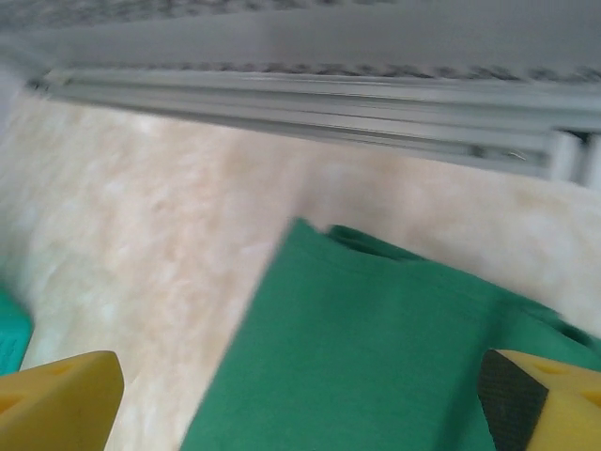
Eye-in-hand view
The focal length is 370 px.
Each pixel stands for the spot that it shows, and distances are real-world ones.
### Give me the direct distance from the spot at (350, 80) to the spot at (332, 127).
Roughly 4.3 centimetres.

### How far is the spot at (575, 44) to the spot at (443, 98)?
Roughly 7.0 centimetres.

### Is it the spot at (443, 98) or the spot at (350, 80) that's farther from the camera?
The spot at (350, 80).

